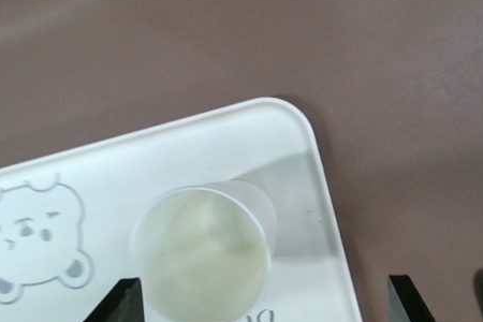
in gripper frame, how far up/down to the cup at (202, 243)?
Down: 1.4 inches.

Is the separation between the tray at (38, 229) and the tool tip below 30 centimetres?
Yes.

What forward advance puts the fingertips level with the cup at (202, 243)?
~5.1 inches.

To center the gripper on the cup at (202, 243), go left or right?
Left.

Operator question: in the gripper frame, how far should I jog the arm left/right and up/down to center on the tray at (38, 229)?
Left: 7.3 inches; down: 1.3 inches.

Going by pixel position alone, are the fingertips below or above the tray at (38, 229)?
Below.

